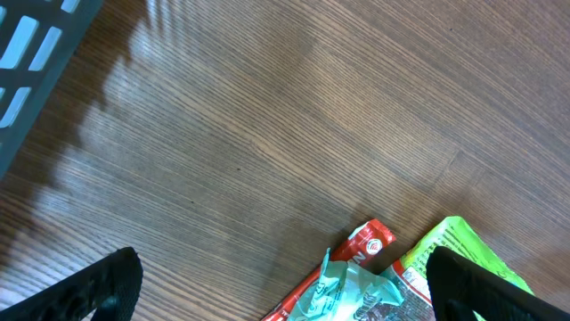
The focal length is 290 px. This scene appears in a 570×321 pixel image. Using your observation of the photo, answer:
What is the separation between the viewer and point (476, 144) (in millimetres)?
265

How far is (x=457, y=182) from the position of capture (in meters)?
0.269

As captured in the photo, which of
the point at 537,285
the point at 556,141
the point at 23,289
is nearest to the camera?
the point at 23,289

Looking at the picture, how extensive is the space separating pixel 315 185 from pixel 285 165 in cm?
3.2

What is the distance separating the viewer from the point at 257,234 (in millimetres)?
247

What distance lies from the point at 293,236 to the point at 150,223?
0.388ft

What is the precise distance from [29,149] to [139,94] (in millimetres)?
89

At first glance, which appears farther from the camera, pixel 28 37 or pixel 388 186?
pixel 388 186

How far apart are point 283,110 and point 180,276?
0.165 metres

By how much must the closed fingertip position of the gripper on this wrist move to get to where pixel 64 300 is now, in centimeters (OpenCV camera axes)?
(-4.9, -0.2, -3.1)

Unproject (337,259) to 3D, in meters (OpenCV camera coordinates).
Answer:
(0.045, 0.086, 0.253)

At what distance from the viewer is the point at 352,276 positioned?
0.733ft

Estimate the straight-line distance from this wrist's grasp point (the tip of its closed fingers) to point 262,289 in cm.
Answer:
18.3

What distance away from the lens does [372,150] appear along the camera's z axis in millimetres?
250

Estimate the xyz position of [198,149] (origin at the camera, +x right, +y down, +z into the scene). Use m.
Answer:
(-0.069, -0.009, 0.227)

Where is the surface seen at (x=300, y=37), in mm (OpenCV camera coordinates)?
(11, -96, 224)

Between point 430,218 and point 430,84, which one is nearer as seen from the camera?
point 430,84

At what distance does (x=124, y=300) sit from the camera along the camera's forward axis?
0.086m

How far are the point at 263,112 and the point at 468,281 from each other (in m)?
0.182

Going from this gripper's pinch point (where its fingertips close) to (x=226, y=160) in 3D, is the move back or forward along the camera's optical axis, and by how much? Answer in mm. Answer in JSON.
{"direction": "forward", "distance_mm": 137}

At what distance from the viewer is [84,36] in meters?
0.201

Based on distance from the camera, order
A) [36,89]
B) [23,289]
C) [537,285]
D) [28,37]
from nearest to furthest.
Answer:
[28,37]
[36,89]
[23,289]
[537,285]

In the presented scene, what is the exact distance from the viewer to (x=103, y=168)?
0.219 metres

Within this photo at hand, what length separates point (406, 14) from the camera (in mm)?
233

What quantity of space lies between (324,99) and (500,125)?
0.562 ft

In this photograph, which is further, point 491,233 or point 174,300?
point 491,233

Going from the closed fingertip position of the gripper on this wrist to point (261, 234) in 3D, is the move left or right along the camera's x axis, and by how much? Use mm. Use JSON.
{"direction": "left", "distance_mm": 20}
